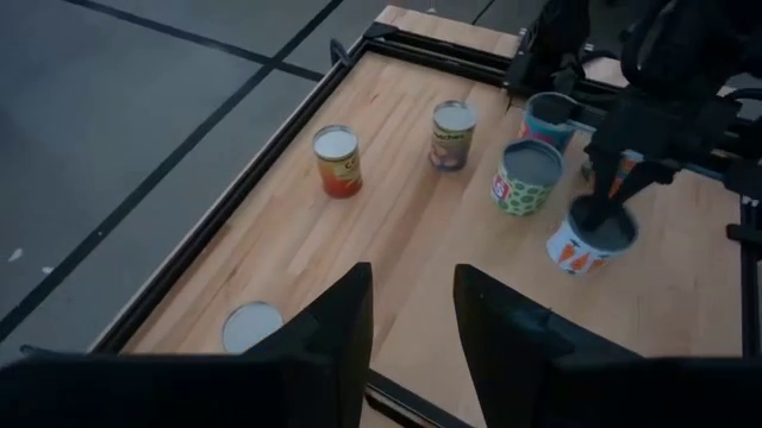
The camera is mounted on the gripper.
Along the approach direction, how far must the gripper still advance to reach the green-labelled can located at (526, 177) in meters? 0.288 meters or so.
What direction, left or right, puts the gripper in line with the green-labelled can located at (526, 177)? I'd say right.
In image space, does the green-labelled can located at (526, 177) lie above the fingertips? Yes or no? Yes.
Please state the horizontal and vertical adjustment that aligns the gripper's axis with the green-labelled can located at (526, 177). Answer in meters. In the end effector's frame, pointing the fingers straight at the green-labelled can located at (526, 177) calls for a shift of 0.135 meters to the right and 0.040 meters down.
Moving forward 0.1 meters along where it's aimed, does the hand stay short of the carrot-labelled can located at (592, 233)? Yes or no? yes
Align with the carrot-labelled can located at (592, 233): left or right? Looks like right.
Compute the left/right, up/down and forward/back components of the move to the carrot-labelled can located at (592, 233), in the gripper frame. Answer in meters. The gripper should go 0.182 meters to the right, 0.080 meters down and 0.234 meters forward.
